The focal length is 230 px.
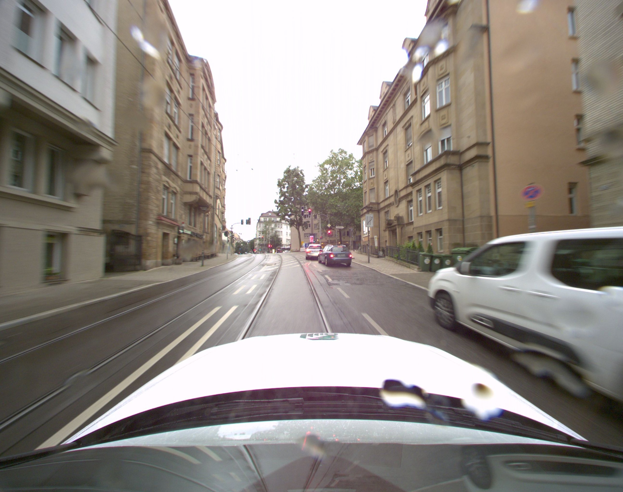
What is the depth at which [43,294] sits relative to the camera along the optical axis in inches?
267

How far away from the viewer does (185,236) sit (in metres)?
20.1

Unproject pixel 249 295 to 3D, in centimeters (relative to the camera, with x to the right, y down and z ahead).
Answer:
(-196, 149, 685)

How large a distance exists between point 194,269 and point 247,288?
830cm

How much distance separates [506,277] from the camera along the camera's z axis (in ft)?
10.3

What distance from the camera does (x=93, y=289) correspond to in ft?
25.1

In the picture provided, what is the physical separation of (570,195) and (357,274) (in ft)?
44.5

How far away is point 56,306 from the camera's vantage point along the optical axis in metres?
5.54

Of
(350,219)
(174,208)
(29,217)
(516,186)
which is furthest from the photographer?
(350,219)

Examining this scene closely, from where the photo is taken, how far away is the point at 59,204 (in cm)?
830

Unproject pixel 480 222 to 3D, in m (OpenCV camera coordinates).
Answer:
(9.05, -1.18, 12.79)

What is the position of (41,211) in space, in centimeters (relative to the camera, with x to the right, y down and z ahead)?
(-921, -109, 783)

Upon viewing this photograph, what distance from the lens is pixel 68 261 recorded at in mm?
8711

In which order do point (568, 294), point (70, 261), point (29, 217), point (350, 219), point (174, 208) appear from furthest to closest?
point (350, 219), point (174, 208), point (70, 261), point (29, 217), point (568, 294)

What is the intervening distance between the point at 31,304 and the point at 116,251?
350 inches

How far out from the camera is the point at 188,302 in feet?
20.2

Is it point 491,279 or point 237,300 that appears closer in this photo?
point 491,279

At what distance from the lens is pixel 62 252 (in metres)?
8.68

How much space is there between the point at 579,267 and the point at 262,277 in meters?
9.82

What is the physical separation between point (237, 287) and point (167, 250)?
11.2 m

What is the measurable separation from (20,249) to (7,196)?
1.58 m

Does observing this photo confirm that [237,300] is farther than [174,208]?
No

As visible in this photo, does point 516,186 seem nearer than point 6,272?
No
